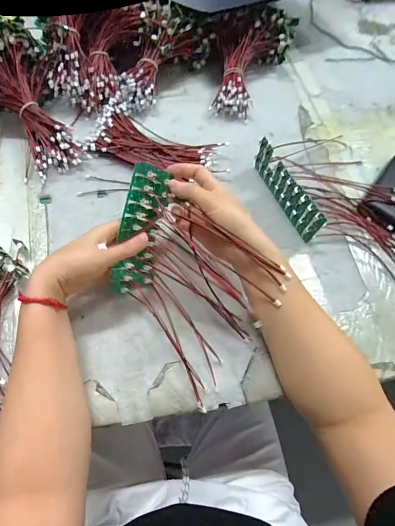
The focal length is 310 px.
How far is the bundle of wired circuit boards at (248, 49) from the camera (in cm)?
57.6
